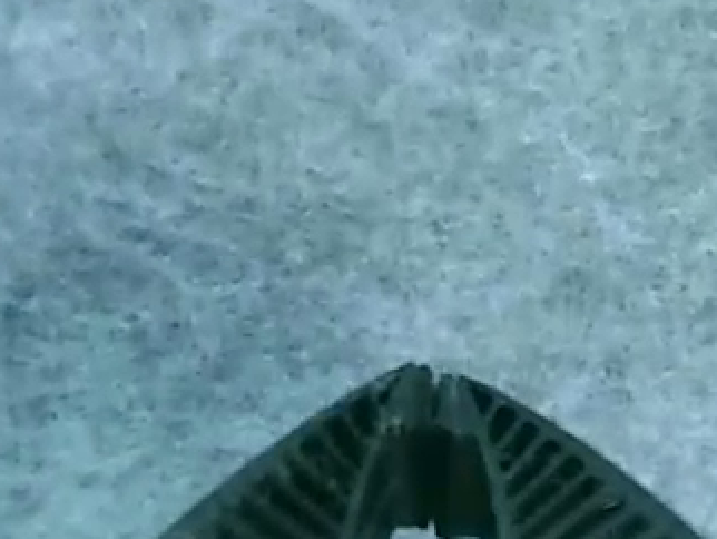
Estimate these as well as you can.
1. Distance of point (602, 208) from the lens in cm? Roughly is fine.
It's roughly 14 cm from the lens.
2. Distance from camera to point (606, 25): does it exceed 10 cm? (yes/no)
yes
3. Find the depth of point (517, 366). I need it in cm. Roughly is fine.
Around 14 cm.
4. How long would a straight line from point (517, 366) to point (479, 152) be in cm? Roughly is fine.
About 3 cm apart.
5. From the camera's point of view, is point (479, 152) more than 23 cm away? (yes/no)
no
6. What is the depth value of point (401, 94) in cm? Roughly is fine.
Roughly 14 cm from the viewpoint.
